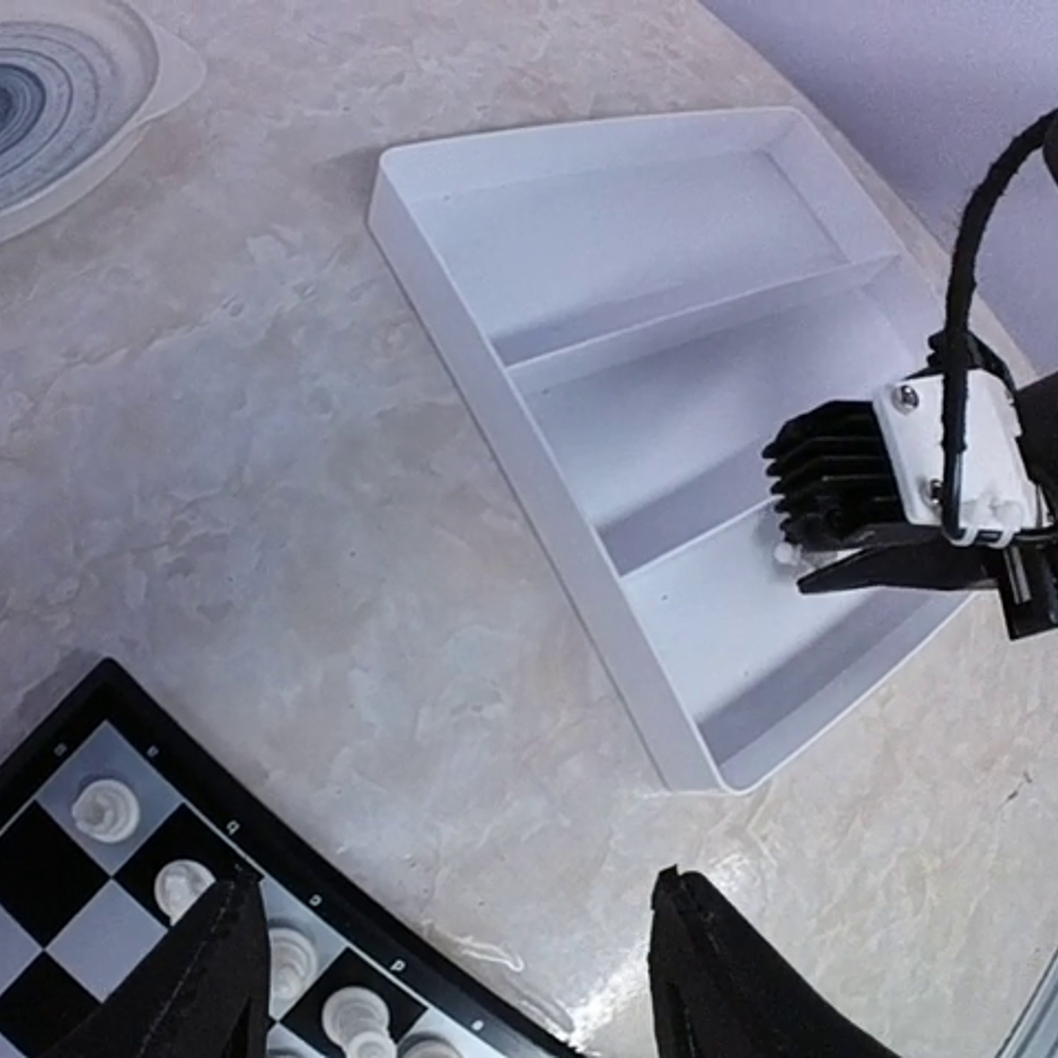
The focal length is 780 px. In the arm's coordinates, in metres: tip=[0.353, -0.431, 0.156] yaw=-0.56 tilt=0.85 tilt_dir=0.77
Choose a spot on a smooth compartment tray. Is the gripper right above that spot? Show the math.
Smooth compartment tray: pixel (638, 292)
Going straight down, the gripper lands at: (339, 863)
Error right in the picture: about 0.127 m
Error up in the picture: about 0.229 m
Picture right, in the arm's axes = (cos(yaw), sin(yaw)) = (cos(-0.56), sin(-0.56)) = (0.847, -0.531)
Picture up, in the arm's axes = (-sin(yaw), cos(yaw)) = (0.531, 0.847)
Move = error right * picture right + error up * picture up = 0.127 * (0.847, -0.531) + 0.229 * (0.531, 0.847) = (0.229, 0.127) m
Target = tip + move = (0.353, -0.431) + (0.229, 0.127) = (0.582, -0.304) m
Distance to move = sqrt(0.229^2 + 0.127^2) = 0.262 m
Lined up (within 0.02 m)? 0.262 >= 0.02, so no
